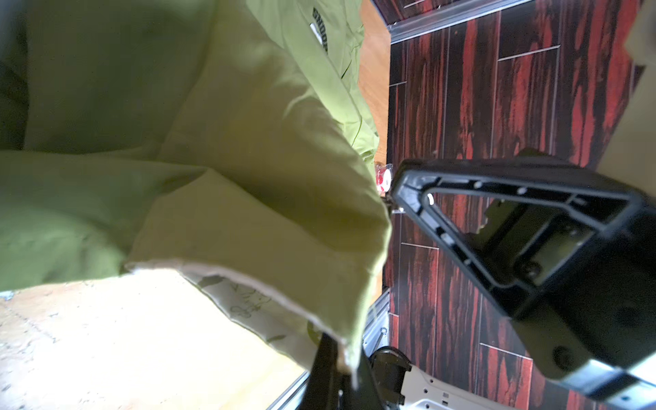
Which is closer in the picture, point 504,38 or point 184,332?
point 184,332

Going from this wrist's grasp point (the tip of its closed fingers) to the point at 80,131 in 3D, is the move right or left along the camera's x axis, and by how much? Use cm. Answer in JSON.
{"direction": "left", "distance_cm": 15.3}

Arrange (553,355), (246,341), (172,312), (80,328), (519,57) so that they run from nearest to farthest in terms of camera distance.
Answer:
(553,355) < (80,328) < (172,312) < (246,341) < (519,57)

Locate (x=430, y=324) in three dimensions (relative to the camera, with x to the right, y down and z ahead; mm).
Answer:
(274, 320, 689)

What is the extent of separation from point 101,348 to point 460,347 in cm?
75.4

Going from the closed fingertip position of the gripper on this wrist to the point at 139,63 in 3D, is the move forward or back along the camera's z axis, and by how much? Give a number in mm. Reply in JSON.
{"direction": "forward", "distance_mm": 53}

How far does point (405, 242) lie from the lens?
706mm

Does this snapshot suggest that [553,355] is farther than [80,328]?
No

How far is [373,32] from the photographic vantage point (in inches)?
21.76

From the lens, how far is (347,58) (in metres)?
0.382

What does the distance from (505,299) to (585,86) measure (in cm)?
64.9

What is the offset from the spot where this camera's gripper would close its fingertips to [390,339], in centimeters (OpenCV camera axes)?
(17.2, 35.0, 66.5)

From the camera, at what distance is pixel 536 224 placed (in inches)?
3.94

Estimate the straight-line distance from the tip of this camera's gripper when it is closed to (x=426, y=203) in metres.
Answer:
0.068

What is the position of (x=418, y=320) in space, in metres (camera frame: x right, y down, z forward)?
(0.245, 0.318, 0.706)

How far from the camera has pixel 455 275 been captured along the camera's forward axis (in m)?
0.644

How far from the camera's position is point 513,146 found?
556mm

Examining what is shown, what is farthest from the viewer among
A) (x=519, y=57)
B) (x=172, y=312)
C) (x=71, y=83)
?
(x=519, y=57)

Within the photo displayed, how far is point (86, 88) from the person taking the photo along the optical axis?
0.442ft

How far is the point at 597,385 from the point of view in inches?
3.37

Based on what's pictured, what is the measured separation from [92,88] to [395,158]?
662mm

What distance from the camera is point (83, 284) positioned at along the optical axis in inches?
6.62

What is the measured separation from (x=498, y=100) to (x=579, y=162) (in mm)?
213

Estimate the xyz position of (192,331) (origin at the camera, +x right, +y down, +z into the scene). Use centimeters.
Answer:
(-15.0, 11.7, 23.5)

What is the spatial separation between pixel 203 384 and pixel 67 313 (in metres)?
0.144

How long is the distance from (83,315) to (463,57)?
31.73 inches
